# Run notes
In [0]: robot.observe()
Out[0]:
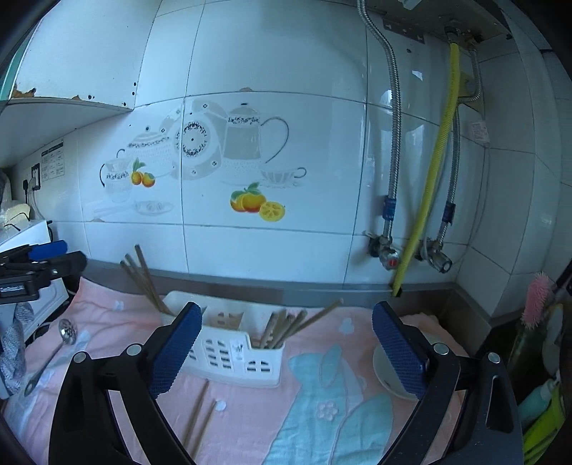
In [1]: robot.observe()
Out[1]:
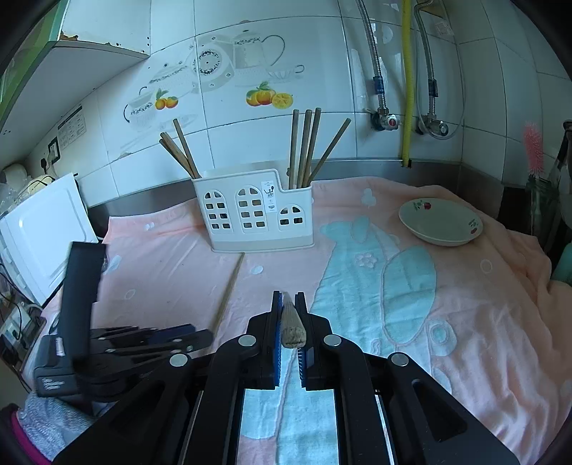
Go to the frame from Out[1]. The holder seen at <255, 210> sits 34.4 cm from the camera.
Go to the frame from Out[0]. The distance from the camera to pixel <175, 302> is 32.4 cm.
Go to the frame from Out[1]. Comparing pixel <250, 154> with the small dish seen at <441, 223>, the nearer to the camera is the small dish seen at <441, 223>.
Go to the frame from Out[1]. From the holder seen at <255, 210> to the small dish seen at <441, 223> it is 37.1 cm.
